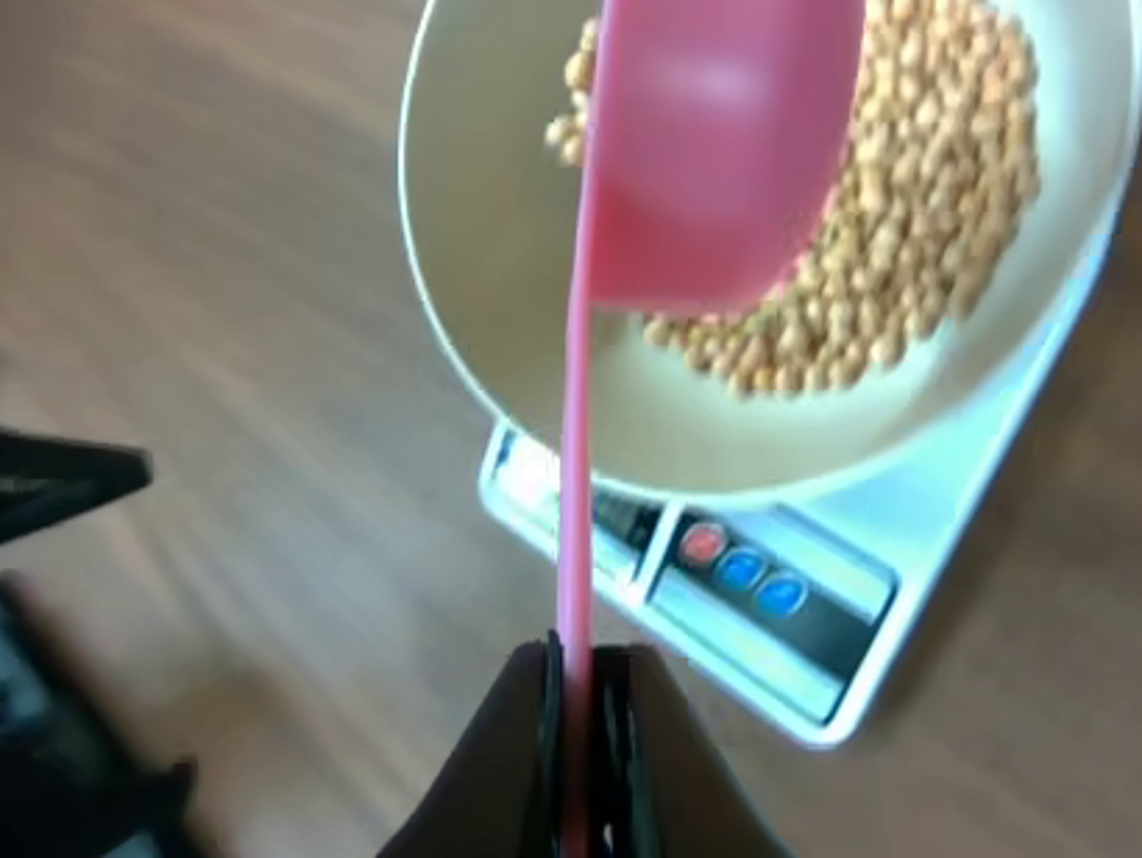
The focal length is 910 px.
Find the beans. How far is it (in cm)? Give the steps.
Position in the image: (923, 188)
Endpoints: (760, 397), (991, 6)
Span in pixels = √((991 - 760)² + (397 - 6)²) = 454 px
True span ≈ 10.8 cm
Distance from the camera = focal length × true span / span in pixels = 910 × 10.8 / 454 = 21.6 cm
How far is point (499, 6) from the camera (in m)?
0.24
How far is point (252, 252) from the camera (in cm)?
43.1
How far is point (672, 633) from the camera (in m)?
0.29
